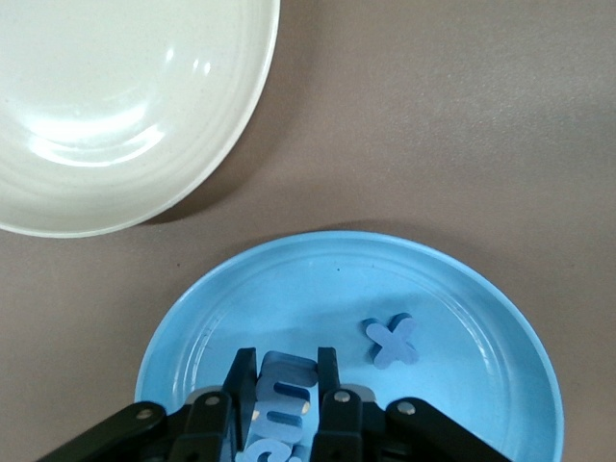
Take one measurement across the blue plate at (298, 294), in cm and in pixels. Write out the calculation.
Real size ≈ 16.6 cm
Edge pixels: (172, 308), (548, 361)
Size in the image = √((548 − 172)² + (361 − 308)²) = 380 px
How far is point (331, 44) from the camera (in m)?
0.168
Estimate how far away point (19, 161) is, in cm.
18.0
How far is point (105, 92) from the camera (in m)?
0.175
